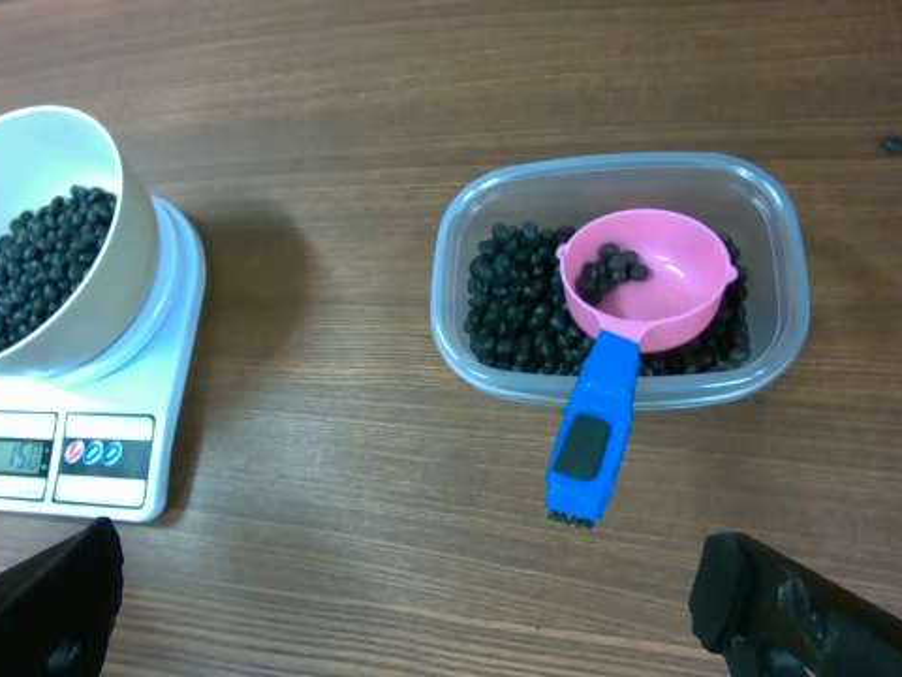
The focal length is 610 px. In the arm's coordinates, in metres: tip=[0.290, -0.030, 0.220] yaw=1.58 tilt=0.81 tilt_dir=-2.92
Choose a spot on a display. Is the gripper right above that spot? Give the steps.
Display: pixel (8, 454)
Going straight down, the gripper lands at: (517, 565)
Error right in the picture ≈ -0.318 m
Error up in the picture ≈ 0.062 m
Picture right, in the arm's axes = (cos(yaw), sin(yaw)) = (cos(1.58), sin(1.58)) = (-0.009, 1.000)
Picture up, in the arm's axes = (-sin(yaw), cos(yaw)) = (-1.000, -0.009)
Move = error right · picture right + error up · picture up = -0.318 · (-0.009, 1.000) + 0.062 · (-1.000, -0.009) = (-0.059, -0.319) m
Target = tip + move = (0.290, -0.030) + (-0.059, -0.319) = (0.231, -0.349) m
Distance to move = √((-0.059)² + (-0.319)²) = 0.324 m
Lined up (within 0.02 m)? 0.324 ≥ 0.02, so no
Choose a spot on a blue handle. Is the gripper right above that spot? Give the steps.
Blue handle: pixel (594, 433)
Going straight down, the gripper lands at: (517, 565)
Error right in the picture ≈ 0.037 m
Error up in the picture ≈ 0.048 m
Picture right, in the arm's axes = (cos(yaw), sin(yaw)) = (cos(1.58), sin(1.58)) = (-0.009, 1.000)
Picture up, in the arm's axes = (-sin(yaw), cos(yaw)) = (-1.000, -0.009)
Move = error right · picture right + error up · picture up = 0.037 · (-0.009, 1.000) + 0.048 · (-1.000, -0.009) = (-0.048, 0.037) m
Target = tip + move = (0.290, -0.030) + (-0.048, 0.037) = (0.242, 0.007) m
Distance to move = √((-0.048)² + 0.037²) = 0.061 m
Lined up (within 0.02 m)? 0.061 ≥ 0.02, so no
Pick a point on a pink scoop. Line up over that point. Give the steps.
Pink scoop: pixel (690, 281)
Going straight down, the gripper lands at: (517, 565)
Error right in the picture ≈ 0.093 m
Error up in the picture ≈ 0.132 m
Picture right, in the arm's axes = (cos(yaw), sin(yaw)) = (cos(1.58), sin(1.58)) = (-0.009, 1.000)
Picture up, in the arm's axes = (-sin(yaw), cos(yaw)) = (-1.000, -0.009)
Move = error right · picture right + error up · picture up = 0.093 · (-0.009, 1.000) + 0.132 · (-1.000, -0.009) = (-0.133, 0.092) m
Target = tip + move = (0.290, -0.030) + (-0.133, 0.092) = (0.157, 0.062) m
Distance to move = √((-0.133)² + 0.092²) = 0.162 m
Lined up already (within 0.02 m)? 0.162 ≥ 0.02, so no
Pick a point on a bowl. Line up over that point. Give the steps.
Bowl: pixel (42, 149)
Going straight down, the gripper lands at: (517, 565)
Error right in the picture ≈ -0.284 m
Error up in the picture ≈ 0.245 m
Picture right, in the arm's axes = (cos(yaw), sin(yaw)) = (cos(1.58), sin(1.58)) = (-0.009, 1.000)
Picture up, in the arm's axes = (-sin(yaw), cos(yaw)) = (-1.000, -0.009)
Move = error right · picture right + error up · picture up = -0.284 · (-0.009, 1.000) + 0.245 · (-1.000, -0.009) = (-0.242, -0.286) m
Target = tip + move = (0.290, -0.030) + (-0.242, -0.286) = (0.048, -0.316) m
Distance to move = √((-0.242)² + (-0.286)²) = 0.375 m
Lined up already (within 0.02 m)? 0.375 ≥ 0.02, so no
